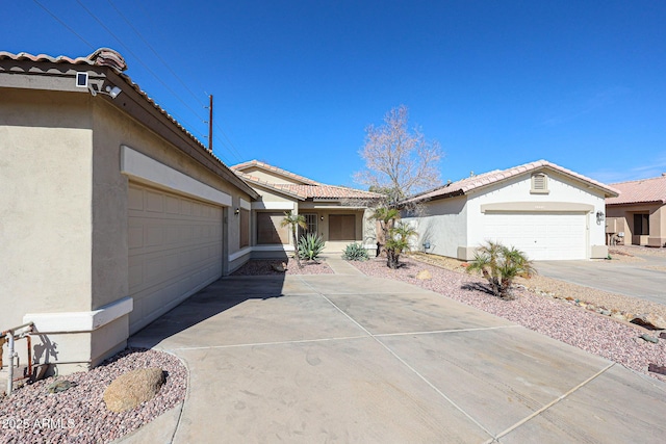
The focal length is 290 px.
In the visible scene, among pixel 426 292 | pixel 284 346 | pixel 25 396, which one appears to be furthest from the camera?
pixel 426 292

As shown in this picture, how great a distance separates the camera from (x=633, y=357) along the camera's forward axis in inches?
178

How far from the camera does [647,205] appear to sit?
22.0 m

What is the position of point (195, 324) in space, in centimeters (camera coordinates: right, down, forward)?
(-254, 190, 543)

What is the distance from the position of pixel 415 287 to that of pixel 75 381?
8.10 meters

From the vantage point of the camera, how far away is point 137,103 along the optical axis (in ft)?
13.8

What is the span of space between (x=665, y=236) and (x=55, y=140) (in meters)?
32.1

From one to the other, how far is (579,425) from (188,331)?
5395 millimetres

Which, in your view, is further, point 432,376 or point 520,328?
point 520,328

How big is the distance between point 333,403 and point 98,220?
3.61 m

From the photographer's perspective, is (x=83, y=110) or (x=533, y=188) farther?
(x=533, y=188)

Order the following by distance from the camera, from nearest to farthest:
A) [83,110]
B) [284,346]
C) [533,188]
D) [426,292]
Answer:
[83,110], [284,346], [426,292], [533,188]

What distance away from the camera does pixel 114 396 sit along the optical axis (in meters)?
2.95

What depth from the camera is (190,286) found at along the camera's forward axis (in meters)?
7.54

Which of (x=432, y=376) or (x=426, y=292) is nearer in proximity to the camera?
(x=432, y=376)

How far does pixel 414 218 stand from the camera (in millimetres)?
20594

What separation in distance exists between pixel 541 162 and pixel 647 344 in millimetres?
12752

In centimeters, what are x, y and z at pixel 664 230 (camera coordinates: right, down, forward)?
(2351, 59, 2089)

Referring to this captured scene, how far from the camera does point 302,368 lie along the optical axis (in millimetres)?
3873

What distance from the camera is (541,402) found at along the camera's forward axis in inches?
129

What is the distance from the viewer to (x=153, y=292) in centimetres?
554

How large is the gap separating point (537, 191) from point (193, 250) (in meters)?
16.3

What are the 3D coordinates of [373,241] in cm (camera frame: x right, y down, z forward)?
(235, 116, 1727)
